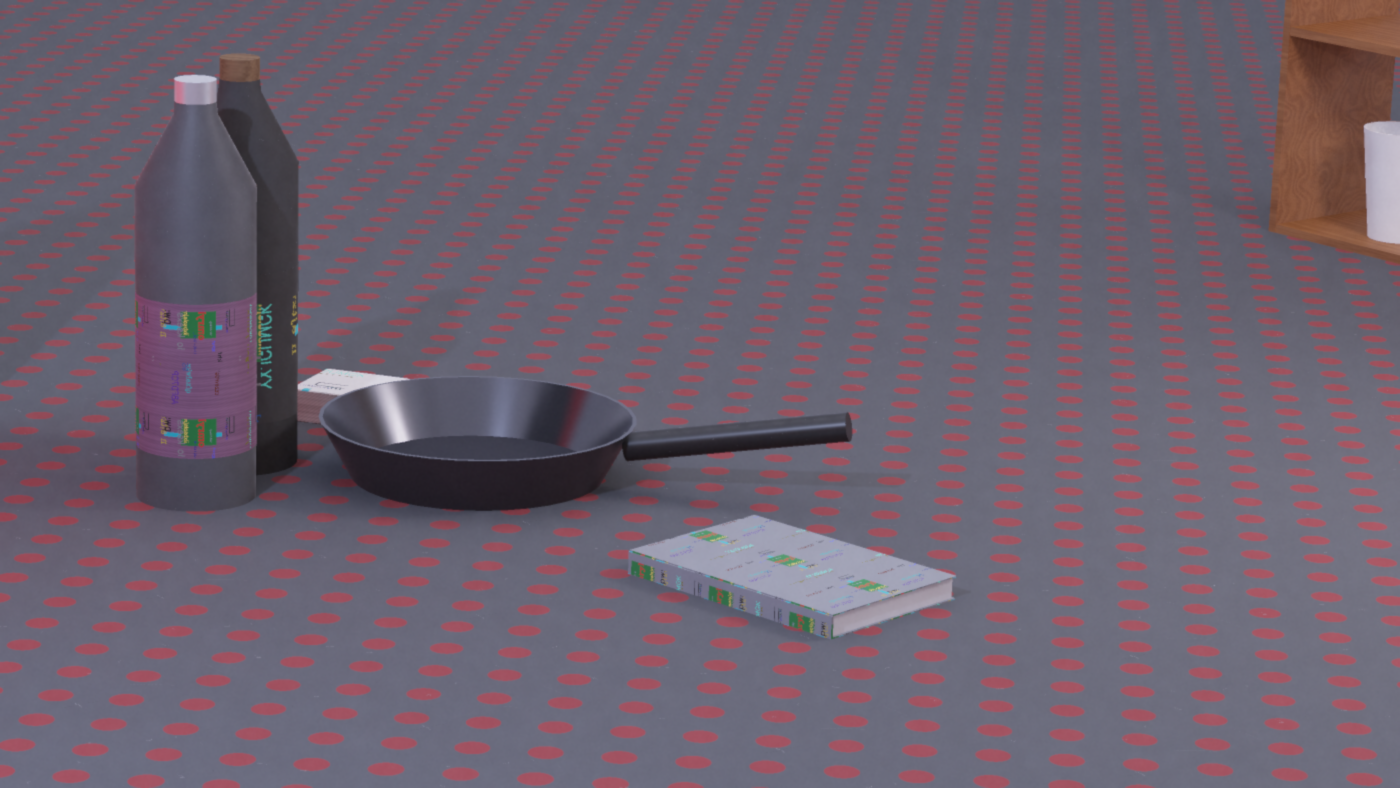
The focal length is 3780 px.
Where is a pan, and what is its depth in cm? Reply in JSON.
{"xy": [520, 433], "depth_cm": 295.3}
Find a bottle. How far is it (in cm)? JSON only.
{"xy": [195, 312], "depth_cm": 271.2}
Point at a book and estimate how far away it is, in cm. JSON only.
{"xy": [792, 576], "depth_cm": 259.2}
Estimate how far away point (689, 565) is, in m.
2.608
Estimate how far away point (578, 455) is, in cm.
277.2
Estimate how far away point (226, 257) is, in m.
2.710
